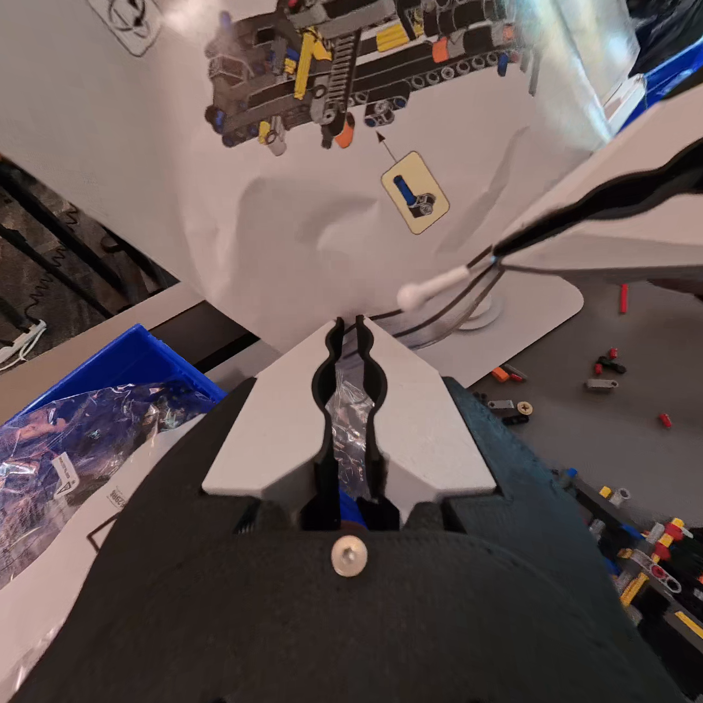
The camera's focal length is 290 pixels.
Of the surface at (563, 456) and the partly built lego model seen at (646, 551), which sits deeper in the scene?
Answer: The surface at (563, 456)
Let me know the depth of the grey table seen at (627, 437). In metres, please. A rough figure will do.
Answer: Around 0.25 m
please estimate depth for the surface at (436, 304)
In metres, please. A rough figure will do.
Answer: Around 0.13 m
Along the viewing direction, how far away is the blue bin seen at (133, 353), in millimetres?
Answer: Around 257 mm
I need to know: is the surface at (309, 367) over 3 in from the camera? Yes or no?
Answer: Yes
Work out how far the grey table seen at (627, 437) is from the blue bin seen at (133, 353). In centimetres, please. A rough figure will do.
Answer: Around 43 cm
